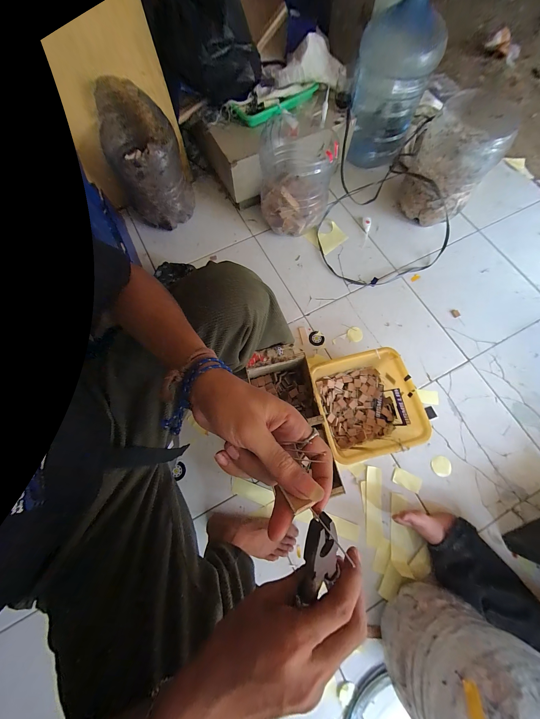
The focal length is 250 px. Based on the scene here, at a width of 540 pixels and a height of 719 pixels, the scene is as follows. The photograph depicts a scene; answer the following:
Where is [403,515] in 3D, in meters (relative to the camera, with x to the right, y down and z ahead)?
(0.327, 0.384, 0.603)

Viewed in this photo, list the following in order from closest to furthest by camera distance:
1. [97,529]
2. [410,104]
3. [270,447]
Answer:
[270,447] → [97,529] → [410,104]

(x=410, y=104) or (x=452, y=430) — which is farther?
(x=410, y=104)

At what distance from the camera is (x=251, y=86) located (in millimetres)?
765

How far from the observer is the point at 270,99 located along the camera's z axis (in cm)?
78.2

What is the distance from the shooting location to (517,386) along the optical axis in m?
0.77

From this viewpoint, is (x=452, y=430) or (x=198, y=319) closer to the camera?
(x=198, y=319)

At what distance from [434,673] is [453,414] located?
573 millimetres

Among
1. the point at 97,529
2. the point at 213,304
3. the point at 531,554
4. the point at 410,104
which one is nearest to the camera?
the point at 213,304

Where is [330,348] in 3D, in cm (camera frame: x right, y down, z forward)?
(20.4, -3.6, 82.5)

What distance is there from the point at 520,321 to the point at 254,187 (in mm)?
1020

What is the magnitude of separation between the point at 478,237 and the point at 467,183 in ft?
0.83

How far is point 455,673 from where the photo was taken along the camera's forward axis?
0.40m

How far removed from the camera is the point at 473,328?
32.30 inches

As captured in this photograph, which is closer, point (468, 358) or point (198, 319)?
point (198, 319)

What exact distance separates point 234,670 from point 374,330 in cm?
83.4

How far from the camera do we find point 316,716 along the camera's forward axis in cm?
57.1

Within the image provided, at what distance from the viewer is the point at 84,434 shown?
0.40 meters

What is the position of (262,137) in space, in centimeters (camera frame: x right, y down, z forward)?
(-2.3, -72.3, 79.9)

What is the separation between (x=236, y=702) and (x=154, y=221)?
43.64 inches

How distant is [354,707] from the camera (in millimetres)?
561

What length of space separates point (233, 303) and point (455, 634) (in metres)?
0.69

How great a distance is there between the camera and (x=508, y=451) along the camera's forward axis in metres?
0.72
